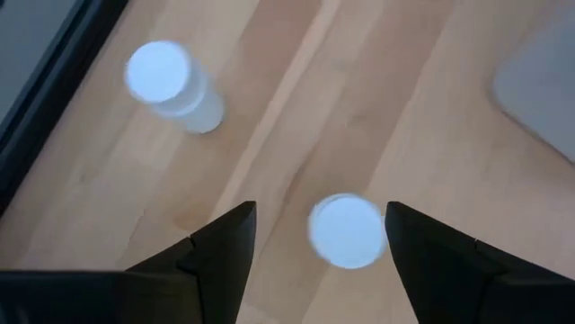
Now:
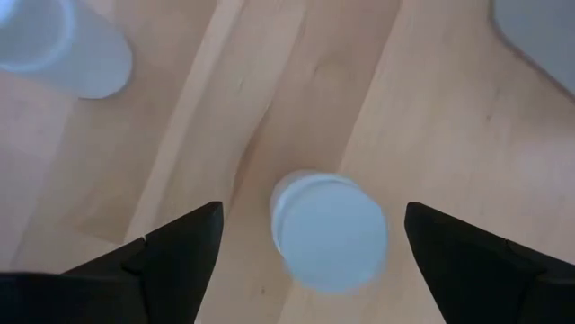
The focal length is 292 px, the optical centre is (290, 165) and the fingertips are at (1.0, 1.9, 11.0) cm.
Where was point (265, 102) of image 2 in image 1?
[312, 141]
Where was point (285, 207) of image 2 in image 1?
[318, 218]
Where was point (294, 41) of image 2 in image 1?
[337, 100]
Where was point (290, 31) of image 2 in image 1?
[335, 93]
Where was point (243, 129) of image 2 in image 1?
[295, 160]
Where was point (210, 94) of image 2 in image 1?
[274, 134]
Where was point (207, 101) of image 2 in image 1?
[271, 139]
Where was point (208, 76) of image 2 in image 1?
[274, 122]
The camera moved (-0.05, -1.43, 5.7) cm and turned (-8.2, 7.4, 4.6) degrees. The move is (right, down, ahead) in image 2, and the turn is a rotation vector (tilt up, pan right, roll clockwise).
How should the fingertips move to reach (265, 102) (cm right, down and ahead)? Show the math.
Match in image 1: (312, 141)
Lens distortion: small
Corrected for the turn = (312, 141) rotated by (8.2, -7.4, -4.6) degrees = (271, 98)
Disparity in x = 271 - 265 = 6 px, too small to triangulate
Estimated depth ≈ 16.4 cm
Right of the camera = (x - centre x) × depth / focal length = (265 - 290) × 16.4 / 292 = -1.4 cm
Down from the camera = (y - centre y) × depth / focal length = (102 - 165) × 16.4 / 292 = -3.5 cm
From the fingertips = (right, down, depth) - fingertips = (-1.4, -3.5, 16.4) - (1.0, 1.9, 11.0) = (-2.4, -5.4, 5.4) cm
Is that point where the fingertips would close? no
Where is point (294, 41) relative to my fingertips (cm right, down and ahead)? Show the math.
Match in image 1: (337, 100)
Lens distortion: small, but the shift is too small to rely on once the turn is undone
Estimated depth ≈ 16.5 cm
Right of the camera = (x - centre x) × depth / focal length = (294 - 290) × 16.5 / 292 = 0.2 cm
Down from the camera = (y - centre y) × depth / focal length = (41 - 165) × 16.5 / 292 = -7.0 cm
From the fingertips = (right, down, depth) - fingertips = (0.2, -7.0, 16.5) - (1.0, 1.9, 11.0) = (-0.8, -8.9, 5.5) cm
Is that point where the fingertips would close? no
